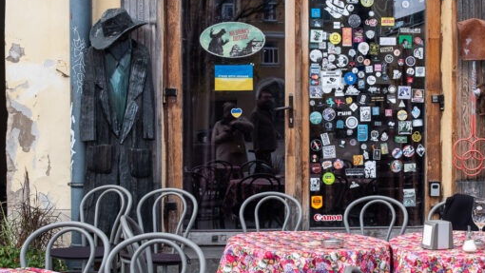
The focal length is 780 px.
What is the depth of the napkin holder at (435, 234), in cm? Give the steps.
Endpoints: (422, 234), (452, 234)
True size ~ 15.7 cm
Size in pixels = 452 - 422 = 30 px
Distance = focal length * true size / size in pixels = 780 * 15.7 / 30 = 408.2 cm
